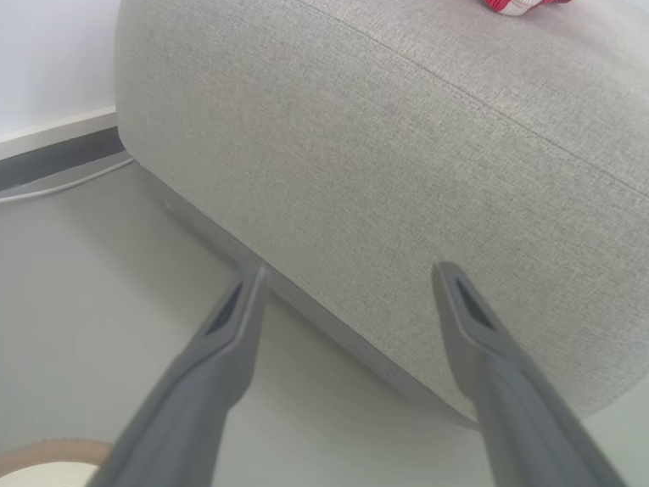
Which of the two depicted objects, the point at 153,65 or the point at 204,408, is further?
the point at 153,65

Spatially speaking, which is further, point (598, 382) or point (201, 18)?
point (201, 18)

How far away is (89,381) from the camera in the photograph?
397 mm

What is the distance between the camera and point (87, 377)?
398mm

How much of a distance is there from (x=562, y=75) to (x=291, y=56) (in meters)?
0.184

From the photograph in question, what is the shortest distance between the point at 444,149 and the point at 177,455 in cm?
22.8

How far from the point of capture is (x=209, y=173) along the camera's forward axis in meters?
0.387

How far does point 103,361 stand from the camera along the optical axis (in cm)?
41.1

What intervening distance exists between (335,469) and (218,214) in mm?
263

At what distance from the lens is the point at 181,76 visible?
354 millimetres

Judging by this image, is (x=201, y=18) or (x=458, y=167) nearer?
(x=458, y=167)

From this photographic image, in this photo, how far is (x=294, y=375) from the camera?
0.450 metres

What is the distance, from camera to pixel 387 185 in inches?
10.96

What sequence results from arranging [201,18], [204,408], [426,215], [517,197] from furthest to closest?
[201,18], [426,215], [517,197], [204,408]

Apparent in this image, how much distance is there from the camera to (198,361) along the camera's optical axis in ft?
0.255

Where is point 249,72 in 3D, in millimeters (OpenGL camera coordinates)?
(-56, 129, -310)

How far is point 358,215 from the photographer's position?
30.3cm

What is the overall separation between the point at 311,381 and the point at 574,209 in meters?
0.317

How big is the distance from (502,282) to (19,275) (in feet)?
1.532

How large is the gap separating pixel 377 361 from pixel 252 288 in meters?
0.309

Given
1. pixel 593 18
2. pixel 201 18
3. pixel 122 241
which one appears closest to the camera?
pixel 201 18

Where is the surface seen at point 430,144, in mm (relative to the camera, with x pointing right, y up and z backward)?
(67, 62, -254)

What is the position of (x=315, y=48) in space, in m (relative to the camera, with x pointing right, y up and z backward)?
(-0.007, 0.135, -0.280)
